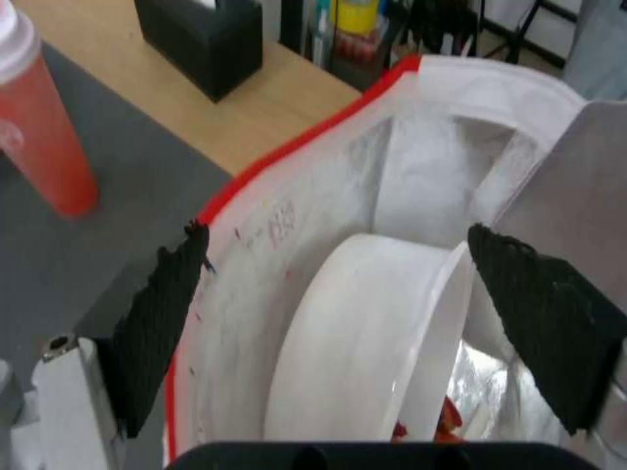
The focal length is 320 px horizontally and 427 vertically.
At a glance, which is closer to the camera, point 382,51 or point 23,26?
point 23,26

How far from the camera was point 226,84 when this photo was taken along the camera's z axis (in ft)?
1.838

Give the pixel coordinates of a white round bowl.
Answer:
(366, 346)

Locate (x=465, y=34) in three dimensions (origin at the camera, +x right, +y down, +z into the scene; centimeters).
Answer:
(86.9, -86.8, 180.7)

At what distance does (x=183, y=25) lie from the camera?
50.7 cm

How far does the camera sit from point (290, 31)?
81.3 centimetres

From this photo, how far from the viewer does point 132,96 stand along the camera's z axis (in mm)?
542

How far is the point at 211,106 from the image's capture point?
0.561 metres

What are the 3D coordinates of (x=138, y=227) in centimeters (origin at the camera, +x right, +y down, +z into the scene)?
(-24.4, -0.8, 43.8)

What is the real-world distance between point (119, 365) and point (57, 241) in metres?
0.450

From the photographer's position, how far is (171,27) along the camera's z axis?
526 millimetres

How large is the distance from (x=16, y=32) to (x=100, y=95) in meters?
0.251

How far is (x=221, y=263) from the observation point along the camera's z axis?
14.3cm

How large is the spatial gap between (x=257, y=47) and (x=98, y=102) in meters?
0.276

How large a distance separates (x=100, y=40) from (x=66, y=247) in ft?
1.140

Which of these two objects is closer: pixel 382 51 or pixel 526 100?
pixel 526 100

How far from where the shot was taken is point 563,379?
0.085 meters

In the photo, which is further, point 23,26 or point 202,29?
point 202,29
